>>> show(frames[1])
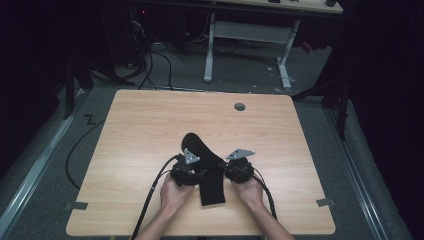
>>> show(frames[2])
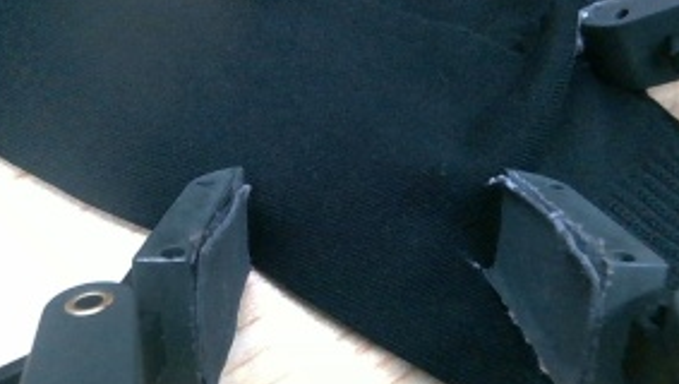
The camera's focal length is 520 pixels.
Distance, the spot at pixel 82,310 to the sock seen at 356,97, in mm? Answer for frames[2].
68 mm

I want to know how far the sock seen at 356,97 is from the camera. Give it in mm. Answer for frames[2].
110 mm

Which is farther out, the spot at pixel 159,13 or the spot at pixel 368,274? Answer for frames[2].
The spot at pixel 159,13

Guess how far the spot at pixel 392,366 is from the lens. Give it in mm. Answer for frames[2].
98 mm

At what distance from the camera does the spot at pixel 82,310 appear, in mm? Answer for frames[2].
64 mm

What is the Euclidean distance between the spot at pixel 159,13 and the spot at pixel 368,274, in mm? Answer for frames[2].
80 mm

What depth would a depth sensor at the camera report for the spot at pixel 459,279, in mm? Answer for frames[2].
93 mm

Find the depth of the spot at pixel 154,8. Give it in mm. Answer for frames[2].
123 mm

